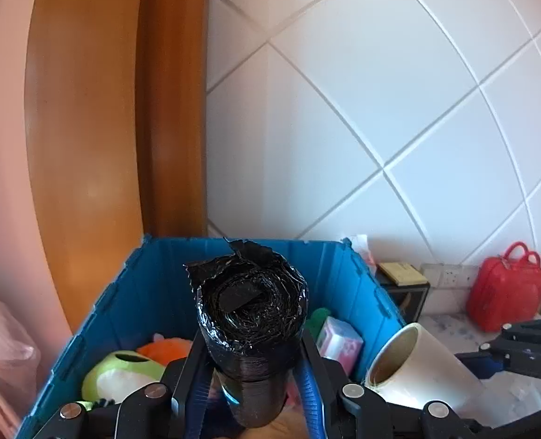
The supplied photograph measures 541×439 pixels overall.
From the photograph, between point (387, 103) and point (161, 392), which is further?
point (387, 103)

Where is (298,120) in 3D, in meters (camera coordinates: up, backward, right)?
(0.234, -0.647, 0.067)

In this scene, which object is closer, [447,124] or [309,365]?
[309,365]

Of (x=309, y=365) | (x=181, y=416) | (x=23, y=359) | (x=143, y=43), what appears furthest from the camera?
(x=23, y=359)

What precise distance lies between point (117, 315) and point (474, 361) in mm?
403

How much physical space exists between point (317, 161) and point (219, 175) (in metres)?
0.235

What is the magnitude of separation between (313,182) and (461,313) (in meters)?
0.714

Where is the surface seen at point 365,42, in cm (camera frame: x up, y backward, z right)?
(44.1, -58.5, 23.3)

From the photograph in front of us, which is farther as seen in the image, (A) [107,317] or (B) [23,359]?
(B) [23,359]

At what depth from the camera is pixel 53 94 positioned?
44.3 centimetres

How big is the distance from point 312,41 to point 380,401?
708mm

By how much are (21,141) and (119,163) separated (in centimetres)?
48.6

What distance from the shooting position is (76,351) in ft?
0.777

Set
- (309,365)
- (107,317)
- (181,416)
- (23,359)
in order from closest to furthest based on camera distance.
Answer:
(181,416)
(309,365)
(107,317)
(23,359)

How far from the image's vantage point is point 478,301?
72.6cm

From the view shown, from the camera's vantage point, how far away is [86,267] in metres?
0.576

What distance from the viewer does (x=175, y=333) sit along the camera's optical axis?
1.814 feet

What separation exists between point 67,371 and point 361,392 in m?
0.292

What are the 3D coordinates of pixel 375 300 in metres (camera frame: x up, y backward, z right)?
(-0.113, -0.385, 0.153)

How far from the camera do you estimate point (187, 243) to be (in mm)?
549

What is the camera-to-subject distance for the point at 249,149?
2.180 feet

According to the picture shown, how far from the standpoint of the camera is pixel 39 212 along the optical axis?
526 millimetres

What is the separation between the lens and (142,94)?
50.1cm
